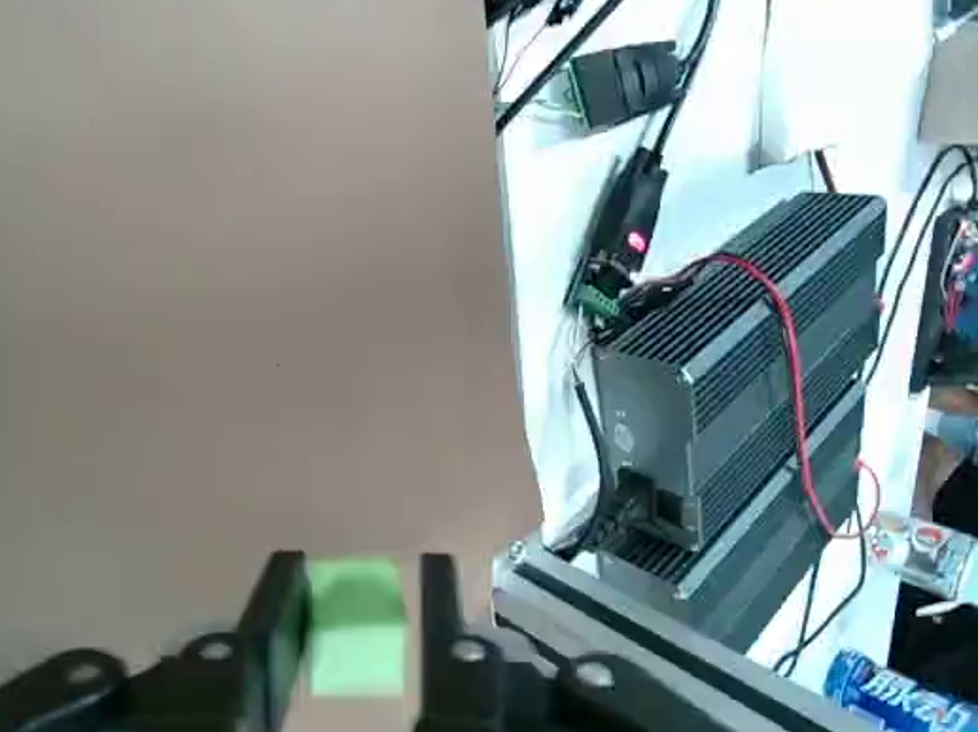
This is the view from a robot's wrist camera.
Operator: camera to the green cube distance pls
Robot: Roughly 5.4 inches.
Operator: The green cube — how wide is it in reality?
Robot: Roughly 0.7 inches.
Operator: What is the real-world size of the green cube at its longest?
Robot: Roughly 1.1 inches.
